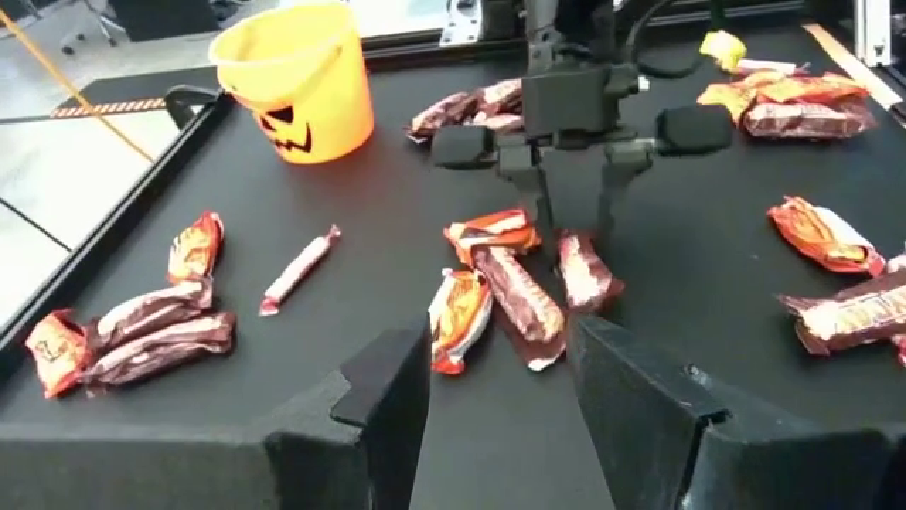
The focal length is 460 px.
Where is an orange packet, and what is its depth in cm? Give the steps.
Position in the image: (54, 342)
Edge pixels: (36, 361), (85, 342)
Size in pixels = √((85 − 36)² + (361 − 342)²) = 53 px
True size ≈ 3.7 cm
Depth = focal length × true size ÷ size in pixels = 460 × 3.7 ÷ 53 = 32.1 cm
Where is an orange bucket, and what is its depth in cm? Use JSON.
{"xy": [288, 58], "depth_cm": 38.8}
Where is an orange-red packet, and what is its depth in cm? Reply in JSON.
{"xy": [816, 231], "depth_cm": 30.0}
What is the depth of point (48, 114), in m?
3.001
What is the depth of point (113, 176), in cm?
231.0
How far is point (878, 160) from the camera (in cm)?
35.6
